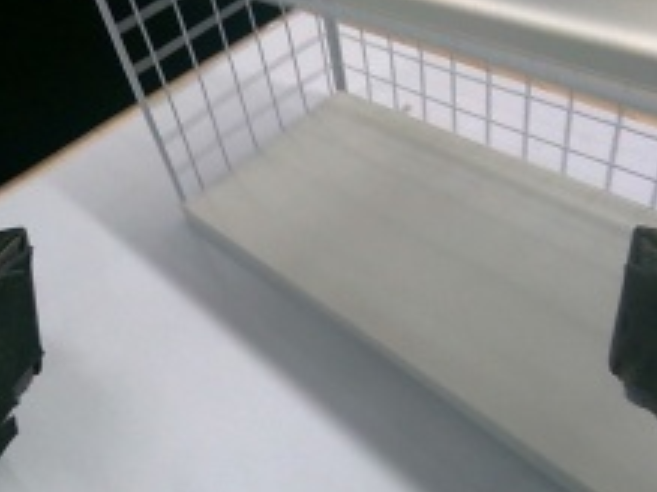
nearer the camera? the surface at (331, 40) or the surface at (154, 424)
surface at (154, 424)
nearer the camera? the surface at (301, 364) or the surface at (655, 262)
surface at (655, 262)
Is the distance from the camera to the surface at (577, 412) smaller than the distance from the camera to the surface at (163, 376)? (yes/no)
yes
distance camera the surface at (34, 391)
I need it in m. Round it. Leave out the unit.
0.36
